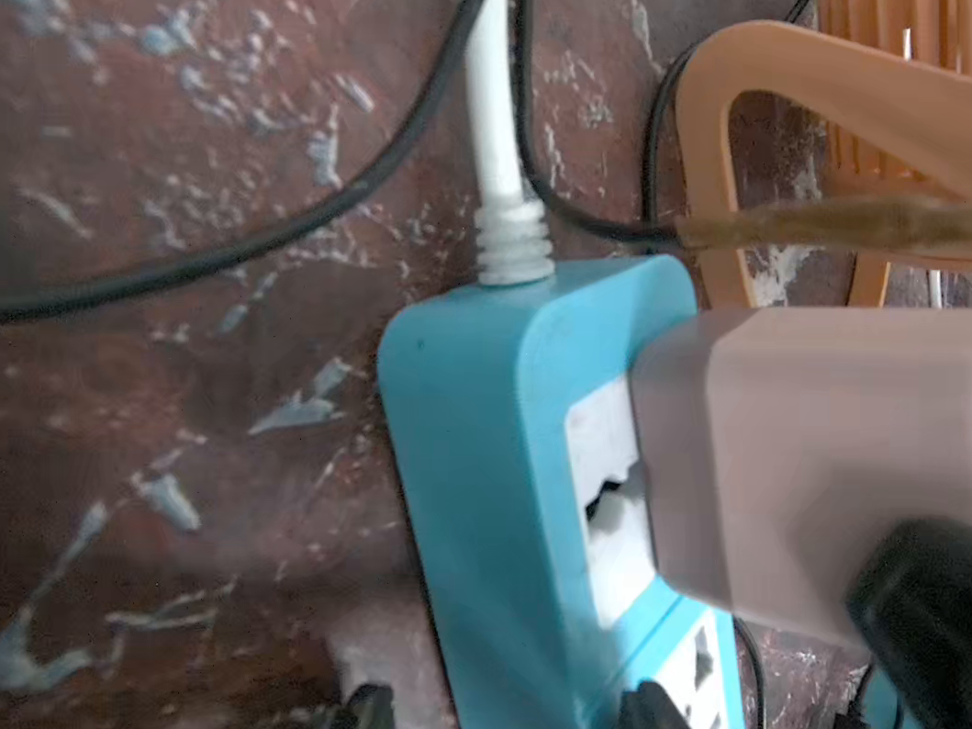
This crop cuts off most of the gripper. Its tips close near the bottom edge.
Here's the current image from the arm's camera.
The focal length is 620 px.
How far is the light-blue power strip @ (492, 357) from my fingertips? 0.05 m
